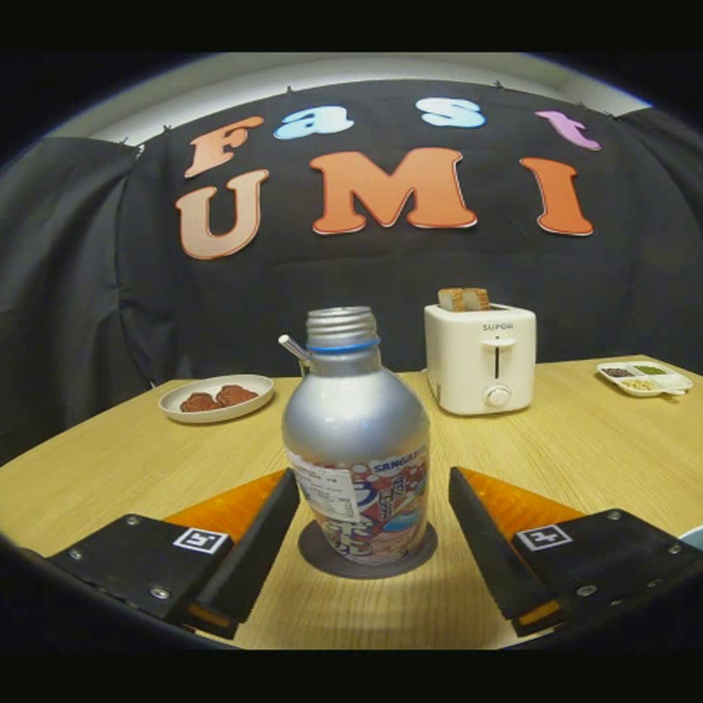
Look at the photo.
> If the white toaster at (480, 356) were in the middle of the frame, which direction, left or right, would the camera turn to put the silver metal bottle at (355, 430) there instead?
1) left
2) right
1
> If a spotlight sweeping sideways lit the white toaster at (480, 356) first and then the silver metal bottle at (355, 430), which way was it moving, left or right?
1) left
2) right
1
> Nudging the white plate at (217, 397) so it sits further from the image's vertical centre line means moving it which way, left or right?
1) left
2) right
1
